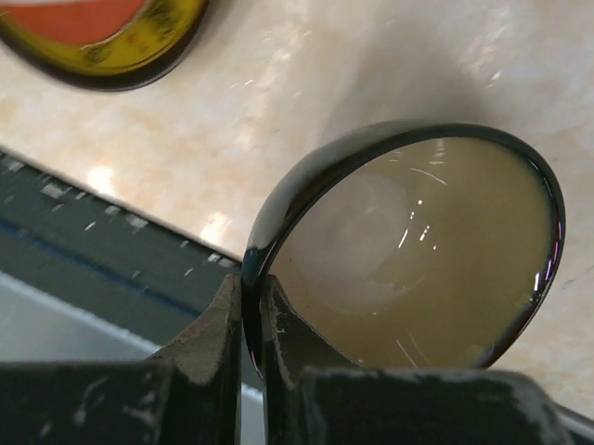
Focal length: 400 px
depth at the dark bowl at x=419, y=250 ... 178 mm.
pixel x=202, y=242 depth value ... 269 mm.
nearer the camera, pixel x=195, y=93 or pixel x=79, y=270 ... Pixel x=195, y=93.
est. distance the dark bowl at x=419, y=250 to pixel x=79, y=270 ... 253 mm.
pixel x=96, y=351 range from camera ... 352 mm.
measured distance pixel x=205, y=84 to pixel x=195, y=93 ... 8 mm.
